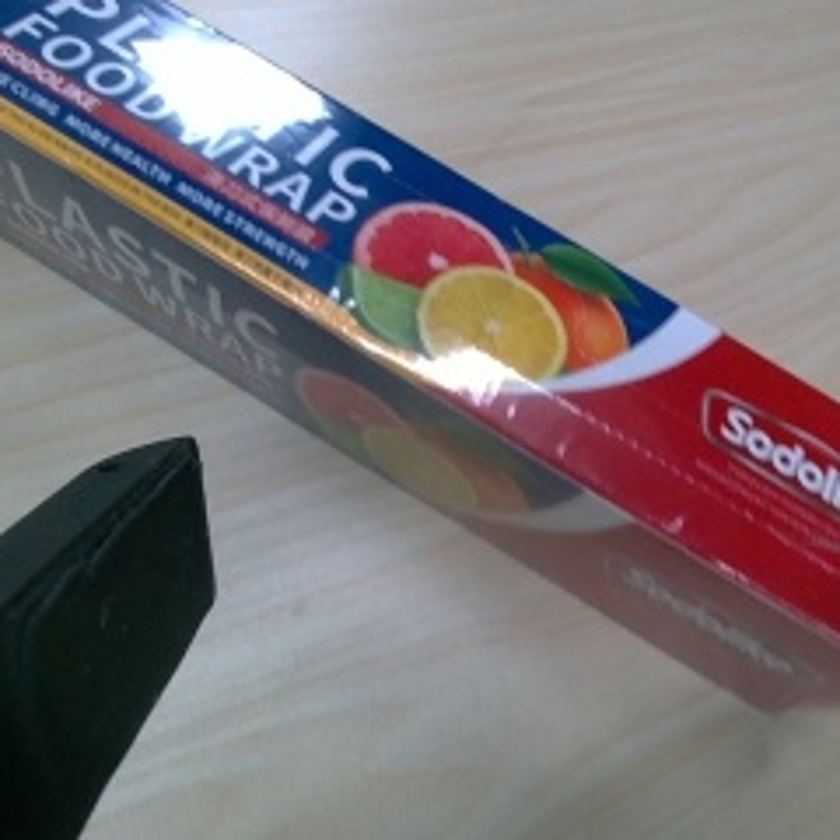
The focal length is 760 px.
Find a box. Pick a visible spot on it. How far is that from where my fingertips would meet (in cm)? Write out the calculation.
Where the fingertips would meet: at (537, 470), depth ~ 11.4 cm
Box: at (579, 418), depth ~ 15.1 cm
Ahead = object depth - fingertip depth = 15.1 - 11.4 = 3.7 cm
Right of the fingertips ~ 1.1 cm
Down from the fingertips ~ -0.8 cm
Distance = sqrt(ahead**2 + right**2 + down**2) = sqrt(3.7**2 + 1.1**2 + (-0.8)**2) = 3.9 cm
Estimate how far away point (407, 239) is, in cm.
16.0
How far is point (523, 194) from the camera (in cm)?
24.4
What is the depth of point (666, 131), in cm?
27.2
